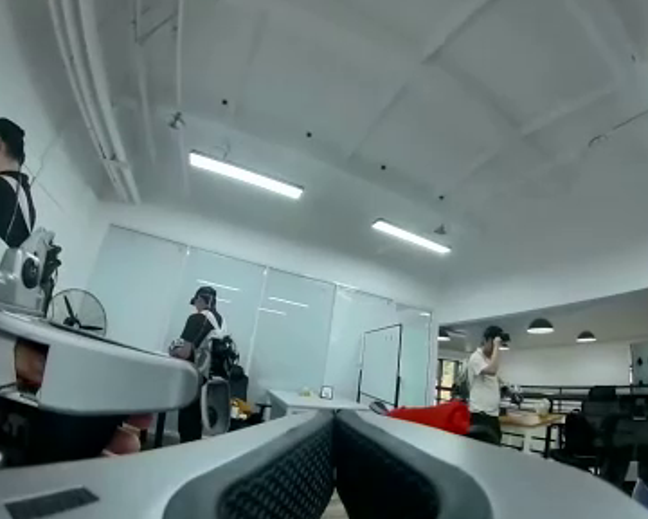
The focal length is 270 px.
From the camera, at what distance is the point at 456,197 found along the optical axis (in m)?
3.902

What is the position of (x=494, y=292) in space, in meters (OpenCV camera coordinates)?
(2.815, 0.526, 4.006)

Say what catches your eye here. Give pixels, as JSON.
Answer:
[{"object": "red garment", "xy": [441, 420]}]

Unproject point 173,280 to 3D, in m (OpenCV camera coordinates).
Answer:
(-1.985, 0.255, 3.332)

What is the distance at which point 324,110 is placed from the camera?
296.0 centimetres

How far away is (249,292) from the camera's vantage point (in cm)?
370.1

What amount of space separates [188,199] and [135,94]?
1547 mm

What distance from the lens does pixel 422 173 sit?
3.611 m

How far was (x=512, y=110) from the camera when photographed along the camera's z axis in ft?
7.853

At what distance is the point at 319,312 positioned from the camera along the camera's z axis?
404.1 cm

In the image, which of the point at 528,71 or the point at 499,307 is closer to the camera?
the point at 528,71

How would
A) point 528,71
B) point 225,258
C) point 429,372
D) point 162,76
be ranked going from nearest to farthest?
point 528,71
point 162,76
point 225,258
point 429,372

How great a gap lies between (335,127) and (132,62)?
2.470 m

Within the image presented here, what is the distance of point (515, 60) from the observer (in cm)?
189.6

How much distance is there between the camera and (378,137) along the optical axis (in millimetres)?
3198

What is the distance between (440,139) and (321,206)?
2053mm

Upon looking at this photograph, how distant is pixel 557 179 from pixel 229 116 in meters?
4.453

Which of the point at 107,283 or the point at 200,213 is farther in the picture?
the point at 200,213
